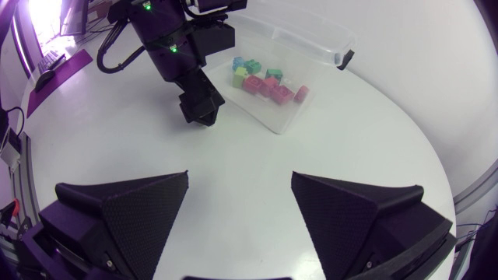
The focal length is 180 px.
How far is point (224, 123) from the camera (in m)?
0.305
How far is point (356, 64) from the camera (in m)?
0.491
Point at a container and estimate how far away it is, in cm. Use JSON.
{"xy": [288, 47], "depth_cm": 16.1}
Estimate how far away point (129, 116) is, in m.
0.293
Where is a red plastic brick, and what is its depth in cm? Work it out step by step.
Position in the image: (282, 94)
Endpoints: (274, 87), (288, 101)
Size in the image = √((288 - 274)² + (101 - 87)²) = 20 px
Real size ≈ 2.7 cm
Distance = focal length · real size / size in the image = 180 · 2.7 / 20 = 24.3 cm
